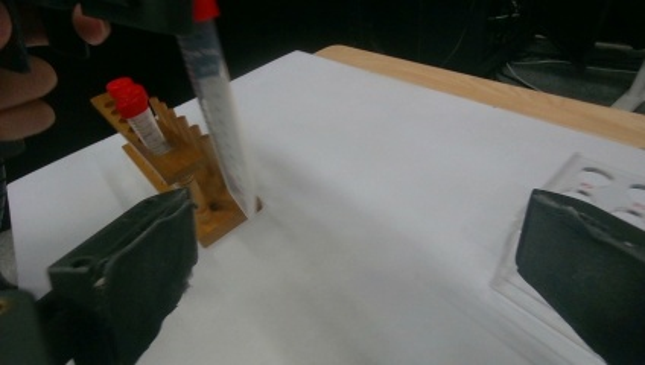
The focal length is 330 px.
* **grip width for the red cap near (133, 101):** 2.5 centimetres
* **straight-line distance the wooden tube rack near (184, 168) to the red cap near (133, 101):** 6.3 centimetres
